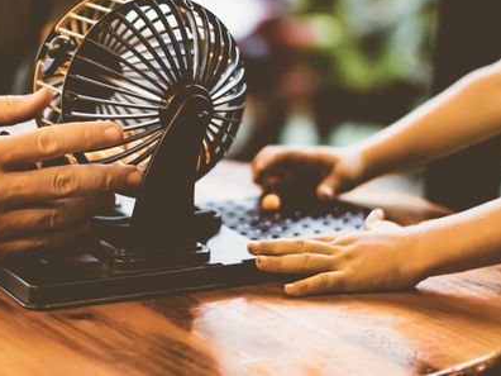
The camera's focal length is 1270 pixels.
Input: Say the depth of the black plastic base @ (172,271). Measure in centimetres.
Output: 91.1 centimeters
